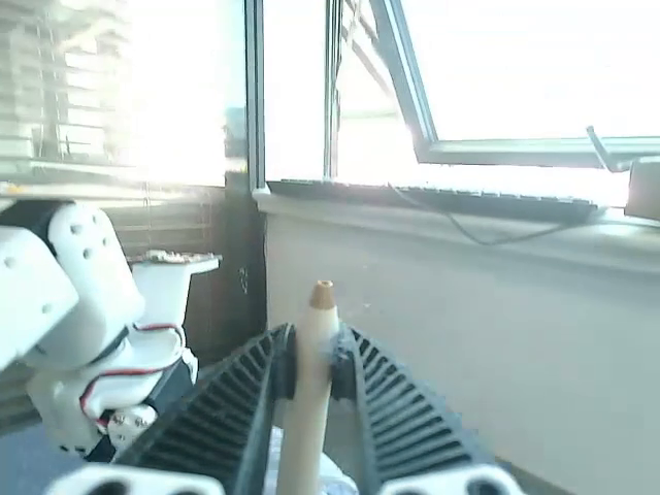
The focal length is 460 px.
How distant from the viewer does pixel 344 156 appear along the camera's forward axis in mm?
1016

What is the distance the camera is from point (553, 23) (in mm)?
774

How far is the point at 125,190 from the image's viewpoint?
712 mm

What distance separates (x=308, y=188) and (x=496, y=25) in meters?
0.50

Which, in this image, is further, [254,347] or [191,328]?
[191,328]

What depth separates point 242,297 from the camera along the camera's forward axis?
2.805 ft

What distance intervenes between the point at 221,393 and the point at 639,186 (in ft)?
1.44

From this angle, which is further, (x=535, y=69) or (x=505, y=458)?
(x=535, y=69)

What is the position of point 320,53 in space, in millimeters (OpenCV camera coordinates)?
(-43, -385, 922)

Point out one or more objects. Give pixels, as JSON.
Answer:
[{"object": "bright window", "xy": [495, 72]}]

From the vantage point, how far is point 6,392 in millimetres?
637

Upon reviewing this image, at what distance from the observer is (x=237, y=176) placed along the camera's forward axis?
0.82 meters

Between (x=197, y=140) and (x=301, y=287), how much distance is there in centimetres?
30.1

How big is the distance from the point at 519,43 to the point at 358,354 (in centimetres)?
87.2

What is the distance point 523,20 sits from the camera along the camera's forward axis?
2.647ft

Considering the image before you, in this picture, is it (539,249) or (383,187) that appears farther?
(383,187)

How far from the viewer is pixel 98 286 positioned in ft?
0.70

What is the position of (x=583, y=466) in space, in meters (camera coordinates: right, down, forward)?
(0.246, 0.223, 0.474)
